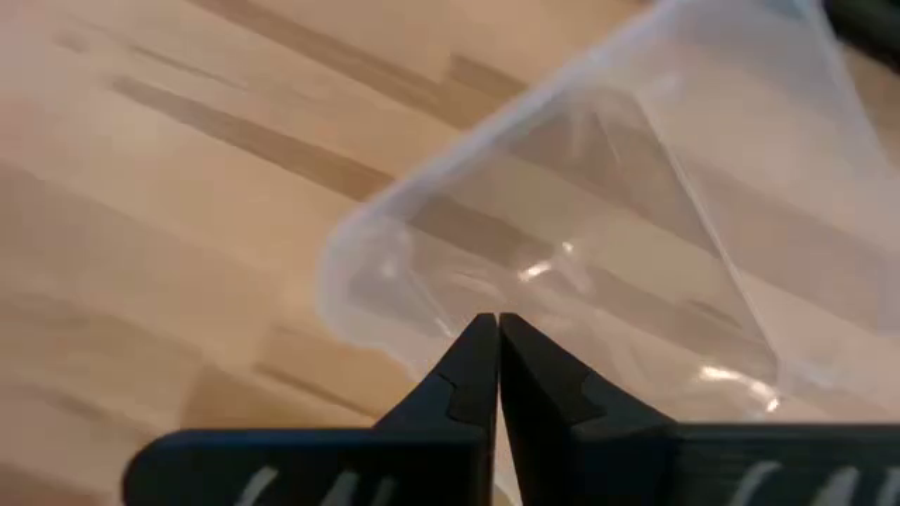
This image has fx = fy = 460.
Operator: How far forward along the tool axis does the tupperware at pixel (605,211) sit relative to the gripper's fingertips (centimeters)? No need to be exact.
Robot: The tupperware at pixel (605,211): 10 cm.
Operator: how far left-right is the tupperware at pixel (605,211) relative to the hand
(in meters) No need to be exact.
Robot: Maybe 0.06 m to the right.
